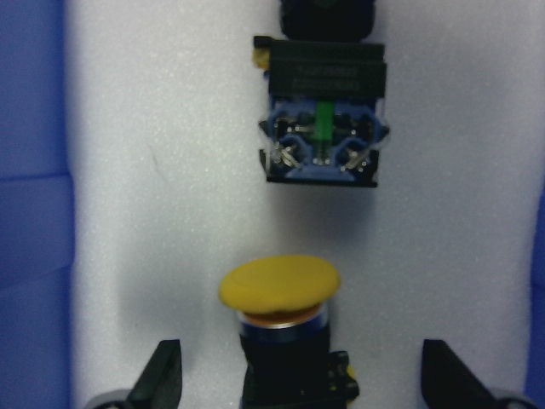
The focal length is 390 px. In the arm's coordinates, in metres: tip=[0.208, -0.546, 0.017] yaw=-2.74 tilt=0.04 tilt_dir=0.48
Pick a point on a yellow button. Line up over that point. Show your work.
Yellow button: at (294, 281)
Where the gripper would land: (305, 347)
Offset right in the image: about -0.005 m
Offset up in the image: about 0.031 m
Image right, in the arm's axes = (cos(yaw), sin(yaw)) = (cos(-2.74), sin(-2.74)) = (-0.920, -0.391)
Image up, in the arm's axes = (-sin(yaw), cos(yaw)) = (0.391, -0.920)
Move = offset right * image right + offset up * image up = -0.005 * (-0.920, -0.391) + 0.031 * (0.391, -0.920) = (0.017, -0.027) m
Target = tip + move = (0.208, -0.546) + (0.017, -0.027) = (0.225, -0.573) m
Distance to move = sqrt(0.017^2 + (-0.027)^2) = 0.032 m
Lined up before moving (within 0.02 m)? 0.032 >= 0.02, so no
